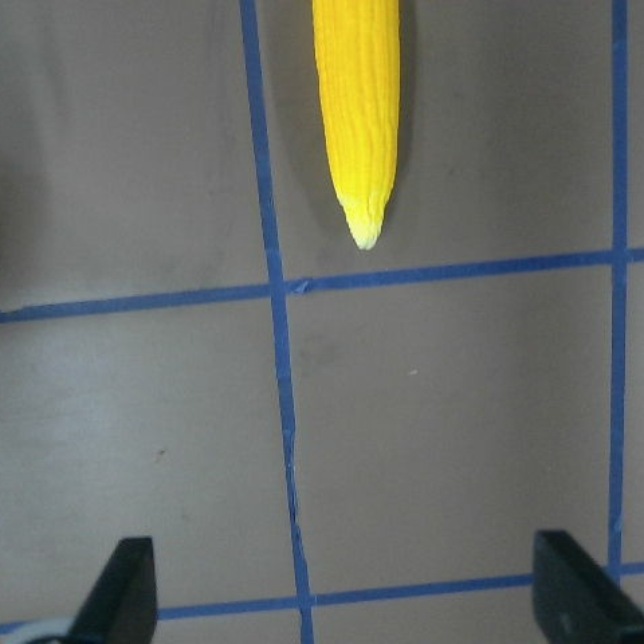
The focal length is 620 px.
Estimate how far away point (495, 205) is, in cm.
41.6
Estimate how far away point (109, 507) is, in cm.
45.5
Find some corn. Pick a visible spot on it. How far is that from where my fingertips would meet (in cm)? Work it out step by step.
Where the fingertips would meet: pixel (341, 551), depth ≈ 16.0 cm
Corn: pixel (354, 30), depth ≈ 35.1 cm
Ahead = object depth - fingertip depth = 35.1 - 16.0 = 19.1 cm
Right of the fingertips ≈ 2.1 cm
Down from the fingertips ≈ -22.3 cm
Distance = sqrt(ahead^2 + right^2 + down^2) = sqrt(19.1^2 + 2.1^2 + (-22.3)^2) = 29.4 cm
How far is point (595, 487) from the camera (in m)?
0.459
